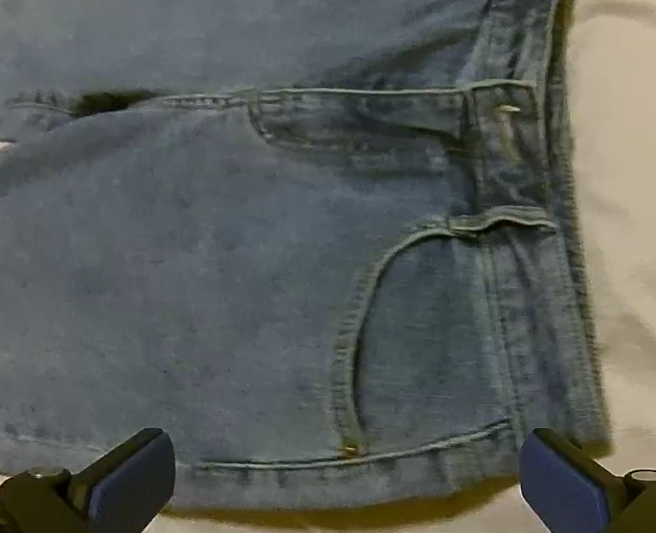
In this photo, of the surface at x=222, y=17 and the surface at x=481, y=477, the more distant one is the surface at x=222, y=17.
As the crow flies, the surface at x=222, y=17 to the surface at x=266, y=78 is 7.8 cm.
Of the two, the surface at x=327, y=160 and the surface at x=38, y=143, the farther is the surface at x=38, y=143.
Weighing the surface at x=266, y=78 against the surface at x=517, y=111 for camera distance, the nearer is the surface at x=517, y=111.
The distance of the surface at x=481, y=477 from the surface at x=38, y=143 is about 34.0 cm.
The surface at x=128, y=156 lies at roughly 36.7 cm from the camera.
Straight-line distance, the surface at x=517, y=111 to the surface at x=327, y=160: 10.3 cm.
